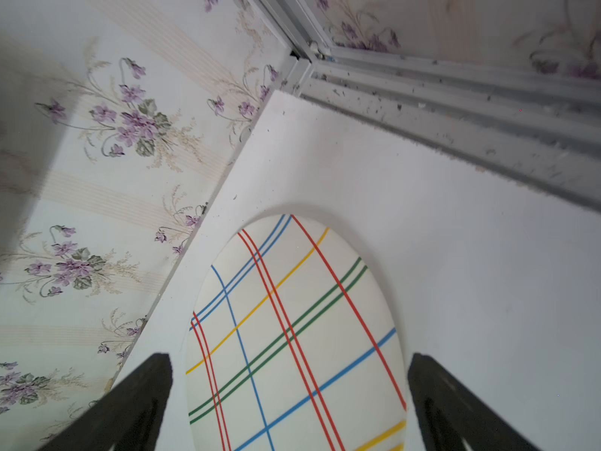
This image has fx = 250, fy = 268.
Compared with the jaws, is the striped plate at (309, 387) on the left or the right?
Right.
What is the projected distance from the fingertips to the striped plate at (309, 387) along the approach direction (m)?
Around 0.068 meters.
